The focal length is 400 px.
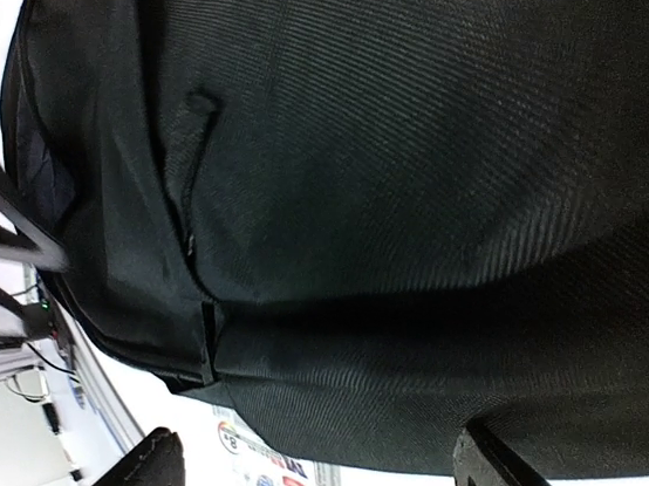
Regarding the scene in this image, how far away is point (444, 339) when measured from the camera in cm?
9.3

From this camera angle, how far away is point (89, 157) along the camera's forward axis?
0.737ft

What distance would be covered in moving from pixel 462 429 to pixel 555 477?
0.03m

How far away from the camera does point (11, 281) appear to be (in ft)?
2.15

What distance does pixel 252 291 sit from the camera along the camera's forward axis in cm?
12.6

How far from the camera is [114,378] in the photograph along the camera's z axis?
43.0 centimetres

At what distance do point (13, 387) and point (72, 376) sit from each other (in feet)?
1.20

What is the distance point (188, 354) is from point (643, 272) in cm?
18.5

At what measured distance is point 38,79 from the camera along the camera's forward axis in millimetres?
226

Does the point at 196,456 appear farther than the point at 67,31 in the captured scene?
Yes

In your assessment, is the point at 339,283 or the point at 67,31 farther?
the point at 67,31

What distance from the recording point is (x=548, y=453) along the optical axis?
0.09 meters

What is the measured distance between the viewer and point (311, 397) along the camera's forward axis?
0.13 meters

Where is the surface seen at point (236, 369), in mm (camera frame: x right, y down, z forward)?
(-33, 48, 145)

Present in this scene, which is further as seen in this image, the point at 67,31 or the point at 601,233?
the point at 67,31

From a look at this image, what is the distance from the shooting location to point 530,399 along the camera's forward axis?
84mm

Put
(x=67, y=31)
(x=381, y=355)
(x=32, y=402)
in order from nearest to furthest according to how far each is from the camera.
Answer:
(x=381, y=355)
(x=67, y=31)
(x=32, y=402)

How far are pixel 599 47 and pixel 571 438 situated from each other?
3.60 inches

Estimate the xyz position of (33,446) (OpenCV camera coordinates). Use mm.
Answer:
(-686, 480, 695)

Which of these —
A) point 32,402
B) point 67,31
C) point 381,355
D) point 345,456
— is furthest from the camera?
point 32,402

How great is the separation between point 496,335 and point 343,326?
0.04 metres

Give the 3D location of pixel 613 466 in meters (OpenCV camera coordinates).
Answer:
(0.080, 0.062, 0.080)
